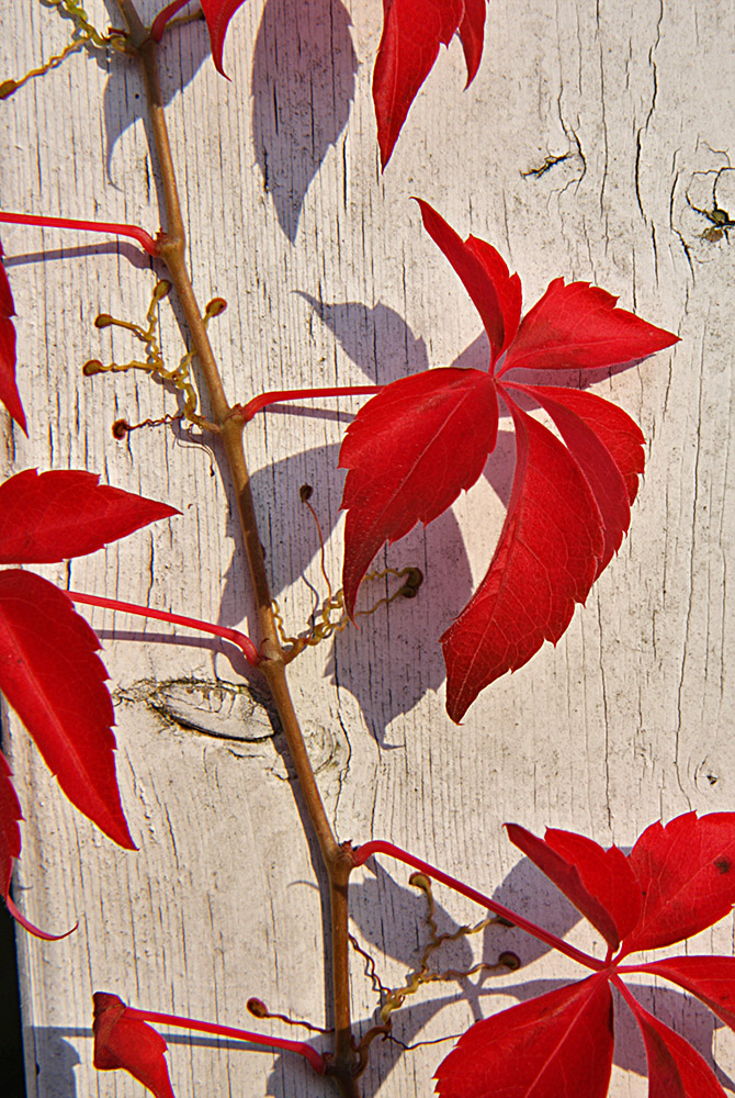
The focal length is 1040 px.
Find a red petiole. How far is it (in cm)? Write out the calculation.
Position in the image: (475, 898)
Edge pixels: (363, 843), (605, 966)
Apparent span = √((605 - 363)² + (966 - 843)²) = 271 px
True span ≈ 5.8 cm
Distance from the camera = focal length · true span / apparent span = 1040 · 5.8 / 271 = 22.3 cm
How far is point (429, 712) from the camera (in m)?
0.251
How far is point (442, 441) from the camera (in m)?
0.211
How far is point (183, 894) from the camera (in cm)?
24.7
